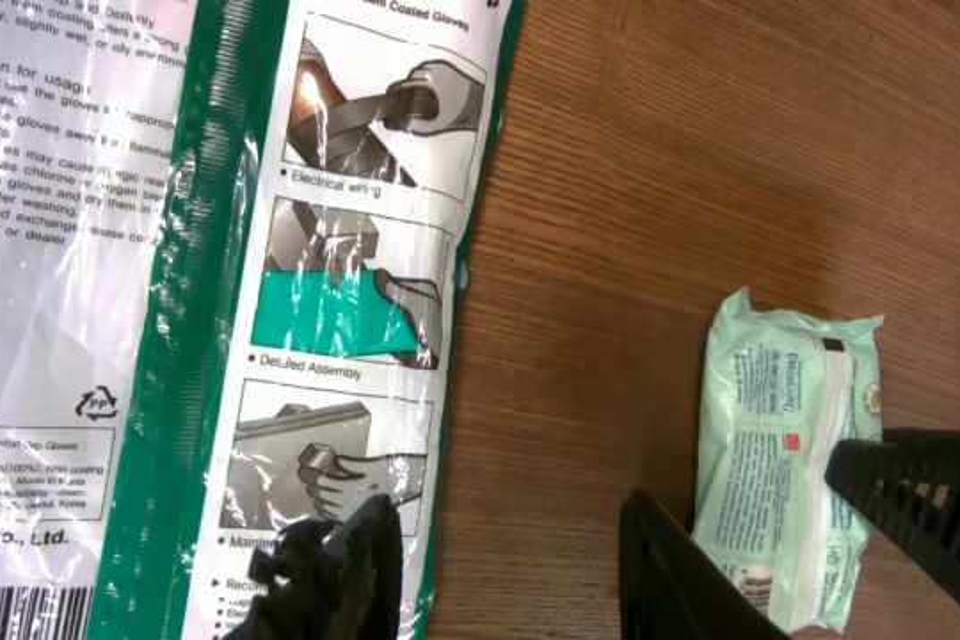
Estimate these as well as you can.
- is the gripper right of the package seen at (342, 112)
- Yep
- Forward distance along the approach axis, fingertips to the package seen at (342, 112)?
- 8.7 cm along the approach axis.
